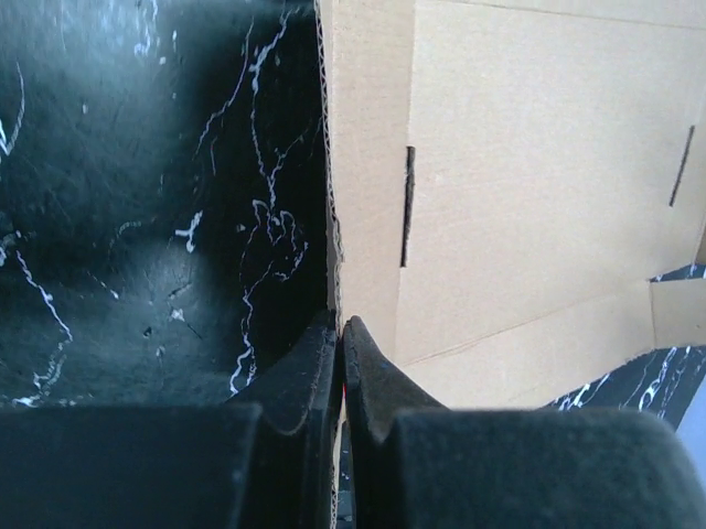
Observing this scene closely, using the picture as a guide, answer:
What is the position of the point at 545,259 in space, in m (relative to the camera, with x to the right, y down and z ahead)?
(0.120, -0.003, 0.300)

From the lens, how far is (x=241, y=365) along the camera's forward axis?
0.702ft

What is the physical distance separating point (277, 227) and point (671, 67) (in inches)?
11.09

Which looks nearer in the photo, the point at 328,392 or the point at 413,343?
the point at 328,392

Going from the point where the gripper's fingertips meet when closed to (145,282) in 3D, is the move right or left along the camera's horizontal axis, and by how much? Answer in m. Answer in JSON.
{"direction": "left", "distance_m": 0.075}

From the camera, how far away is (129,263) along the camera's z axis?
0.573ft

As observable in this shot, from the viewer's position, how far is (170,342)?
19.3cm

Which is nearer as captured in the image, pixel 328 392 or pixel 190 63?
pixel 328 392

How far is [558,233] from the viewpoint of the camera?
0.978 ft

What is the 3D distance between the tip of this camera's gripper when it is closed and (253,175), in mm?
76

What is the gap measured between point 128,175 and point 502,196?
0.187 metres

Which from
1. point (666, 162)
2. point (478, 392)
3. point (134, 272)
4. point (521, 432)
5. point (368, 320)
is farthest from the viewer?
point (666, 162)

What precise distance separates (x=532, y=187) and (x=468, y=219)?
0.049 m

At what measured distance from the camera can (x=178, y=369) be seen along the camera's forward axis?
0.199 m

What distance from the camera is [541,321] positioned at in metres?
0.319

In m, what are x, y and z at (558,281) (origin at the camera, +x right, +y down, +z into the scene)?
(0.135, 0.011, 0.315)

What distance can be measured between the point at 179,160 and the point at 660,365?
19.07 inches

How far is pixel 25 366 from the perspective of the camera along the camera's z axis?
0.167 meters

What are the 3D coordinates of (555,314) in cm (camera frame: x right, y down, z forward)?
(13.8, 3.4, 32.5)

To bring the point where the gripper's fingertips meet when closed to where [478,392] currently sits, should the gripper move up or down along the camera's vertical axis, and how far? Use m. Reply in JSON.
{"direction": "down", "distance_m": 0.062}

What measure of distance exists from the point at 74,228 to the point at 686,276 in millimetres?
464

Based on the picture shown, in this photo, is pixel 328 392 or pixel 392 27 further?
pixel 392 27

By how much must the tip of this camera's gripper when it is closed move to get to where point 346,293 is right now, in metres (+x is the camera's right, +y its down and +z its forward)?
(0.002, -0.006, 0.067)

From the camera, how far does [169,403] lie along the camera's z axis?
202 mm

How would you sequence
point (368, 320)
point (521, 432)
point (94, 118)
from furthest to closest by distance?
point (368, 320), point (94, 118), point (521, 432)

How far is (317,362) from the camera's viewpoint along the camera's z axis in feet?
0.337

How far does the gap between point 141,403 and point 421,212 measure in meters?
0.153
